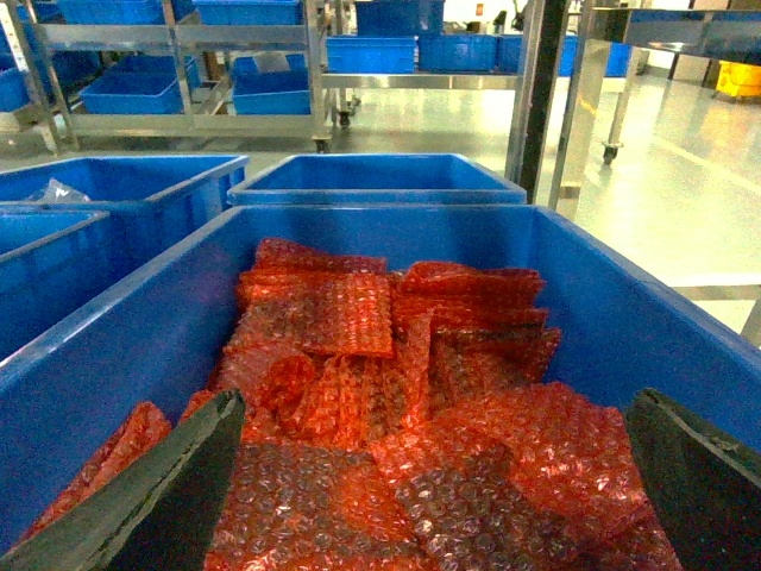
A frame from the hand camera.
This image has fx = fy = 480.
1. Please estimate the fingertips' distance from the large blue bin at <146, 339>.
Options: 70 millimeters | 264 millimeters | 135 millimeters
264 millimeters
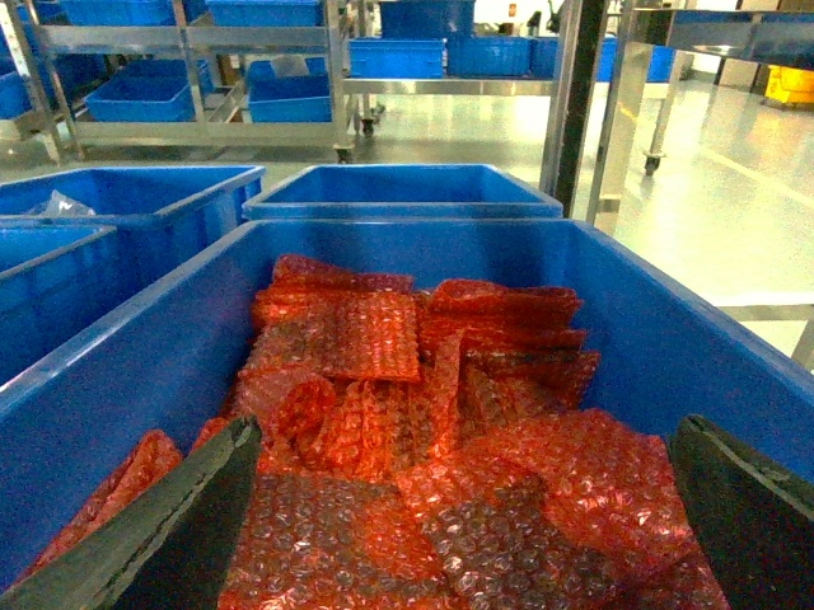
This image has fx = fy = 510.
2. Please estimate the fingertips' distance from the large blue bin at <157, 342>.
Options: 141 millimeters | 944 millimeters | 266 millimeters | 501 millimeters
266 millimeters
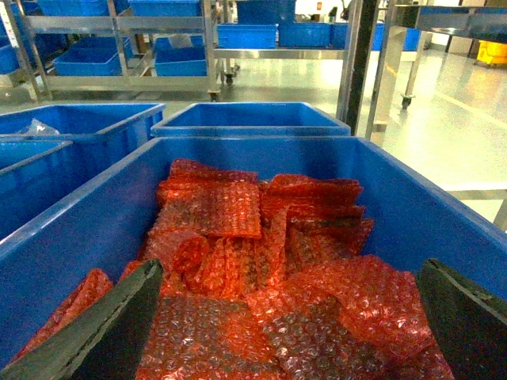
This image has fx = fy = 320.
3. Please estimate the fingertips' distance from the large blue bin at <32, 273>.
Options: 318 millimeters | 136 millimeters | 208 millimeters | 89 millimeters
208 millimeters
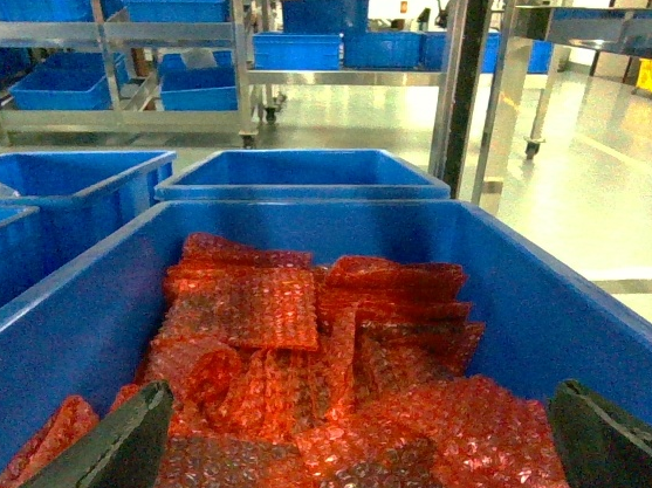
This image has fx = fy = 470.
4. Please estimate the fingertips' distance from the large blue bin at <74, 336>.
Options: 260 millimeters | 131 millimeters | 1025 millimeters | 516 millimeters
260 millimeters
